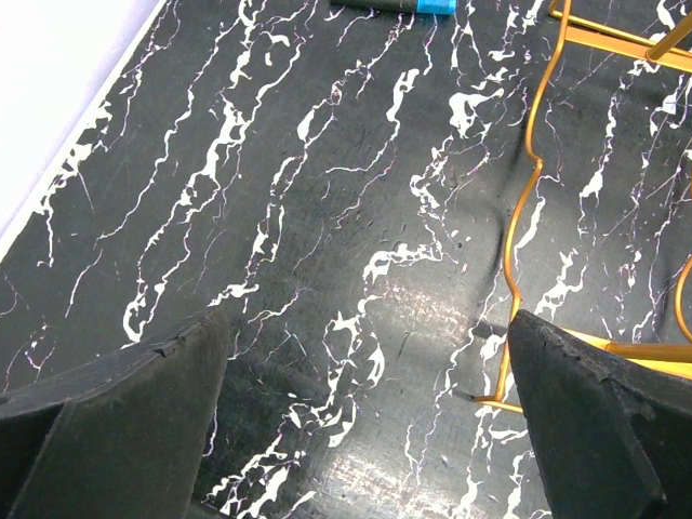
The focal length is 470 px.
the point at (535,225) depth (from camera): 36.8 centimetres
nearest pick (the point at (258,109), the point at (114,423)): the point at (114,423)
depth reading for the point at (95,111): 37.2 centimetres
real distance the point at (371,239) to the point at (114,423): 28.6 centimetres
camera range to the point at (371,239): 36.2 centimetres
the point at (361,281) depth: 35.6 centimetres
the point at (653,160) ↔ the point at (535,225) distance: 12.5 centimetres
